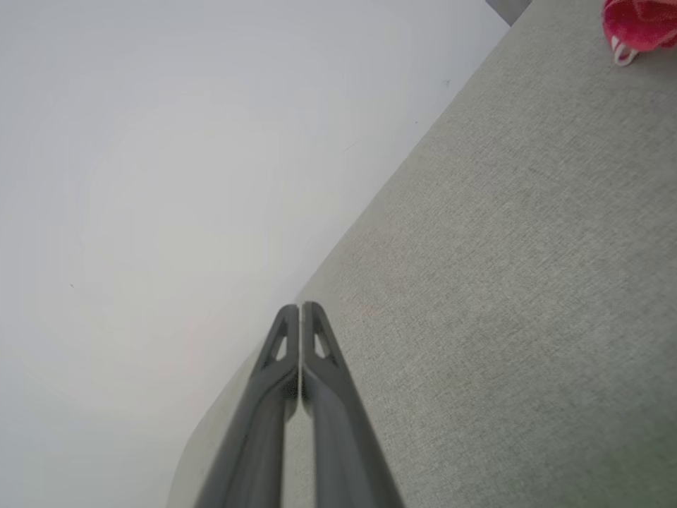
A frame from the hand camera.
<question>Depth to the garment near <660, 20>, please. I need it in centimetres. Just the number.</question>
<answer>17.7</answer>
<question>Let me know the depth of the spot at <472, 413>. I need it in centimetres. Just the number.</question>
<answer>18.9</answer>
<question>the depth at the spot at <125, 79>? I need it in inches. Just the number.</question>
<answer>16.7</answer>
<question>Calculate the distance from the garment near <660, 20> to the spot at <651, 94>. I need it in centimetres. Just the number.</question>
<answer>3.4</answer>
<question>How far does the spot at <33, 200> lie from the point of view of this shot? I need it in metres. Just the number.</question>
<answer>0.463</answer>
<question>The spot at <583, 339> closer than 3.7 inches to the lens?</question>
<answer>no</answer>
